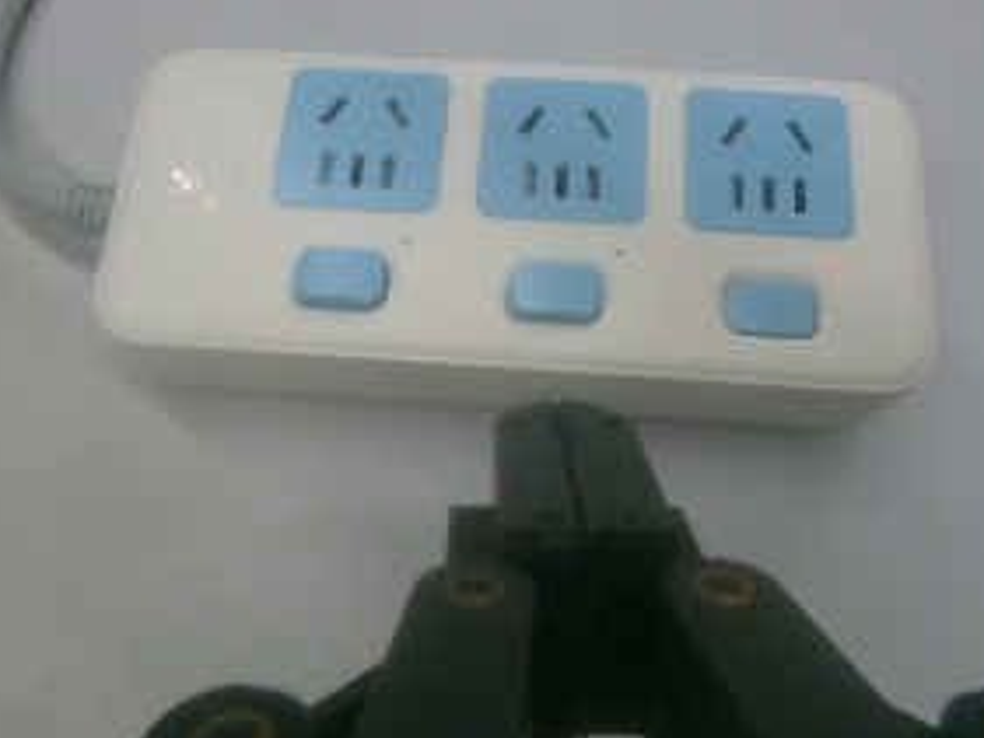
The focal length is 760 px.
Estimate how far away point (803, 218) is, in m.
0.150
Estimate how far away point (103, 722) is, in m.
0.156
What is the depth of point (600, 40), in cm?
19.8
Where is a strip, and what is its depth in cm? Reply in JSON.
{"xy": [513, 229], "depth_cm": 15.1}
